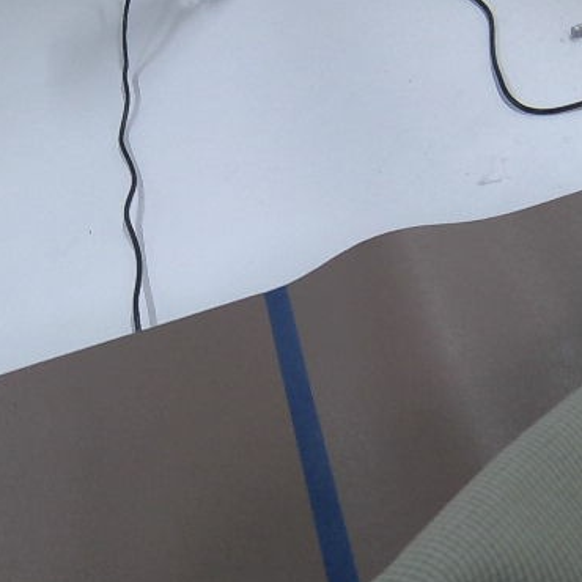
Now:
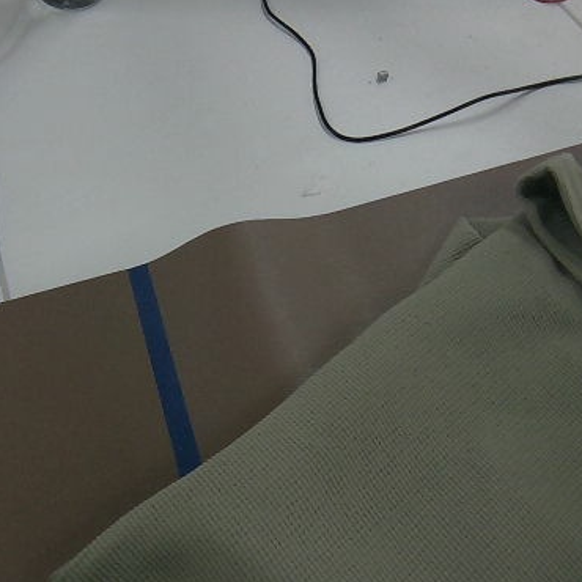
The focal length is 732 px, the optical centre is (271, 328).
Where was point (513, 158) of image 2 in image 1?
out of view
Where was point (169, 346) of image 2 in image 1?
[310, 390]
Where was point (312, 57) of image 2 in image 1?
[489, 17]
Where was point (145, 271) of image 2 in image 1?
[284, 294]
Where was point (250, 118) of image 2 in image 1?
[416, 96]
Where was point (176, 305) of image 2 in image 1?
[320, 337]
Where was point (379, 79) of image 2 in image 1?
[574, 35]
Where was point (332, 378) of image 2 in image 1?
[520, 436]
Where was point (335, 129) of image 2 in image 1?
[519, 101]
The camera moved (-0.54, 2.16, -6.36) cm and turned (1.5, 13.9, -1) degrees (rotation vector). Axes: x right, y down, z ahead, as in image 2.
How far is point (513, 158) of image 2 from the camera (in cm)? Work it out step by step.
Match in image 1: out of view, so can't triangulate
Depth by eye ≈ 53.7 cm
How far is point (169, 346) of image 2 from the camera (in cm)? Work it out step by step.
Match in image 1: (310, 390)
Lens distortion: small
Without the rotation = (310, 390) rotated by (-1.5, -13.9, 1) degrees = (129, 410)
Disparity in y = 410 - 346 = 64 px
Pixels from centre = 410 - 328 = 82 px
Depth = (focal length × move down - pixels from centre × move ahead) / disparity = (732 × 2.16 - 82 × (-6.36)) / 64 = (1581.12 - (-521.52)) / 64 = 2102.64 / 64 = 32.9 cm
